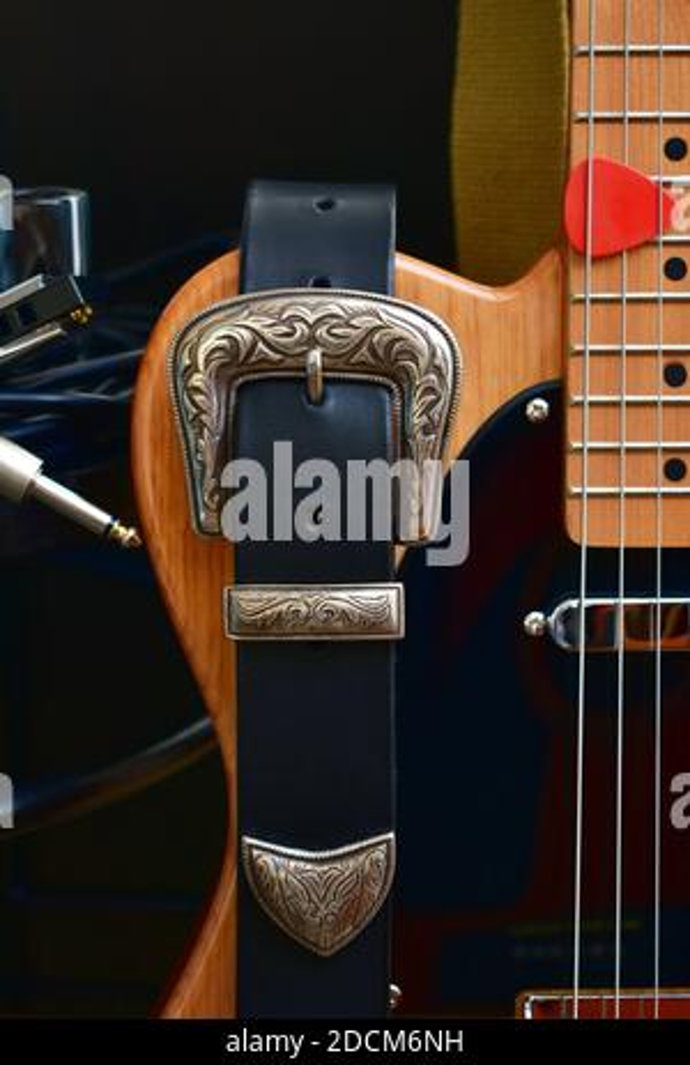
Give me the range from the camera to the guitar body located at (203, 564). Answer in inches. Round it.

28 inches

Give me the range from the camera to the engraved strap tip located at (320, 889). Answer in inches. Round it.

28 inches

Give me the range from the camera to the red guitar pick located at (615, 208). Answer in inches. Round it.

28 inches

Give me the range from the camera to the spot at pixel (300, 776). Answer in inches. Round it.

28 inches

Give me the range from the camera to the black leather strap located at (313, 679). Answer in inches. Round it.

28 inches

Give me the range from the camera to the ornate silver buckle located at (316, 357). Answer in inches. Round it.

27 inches

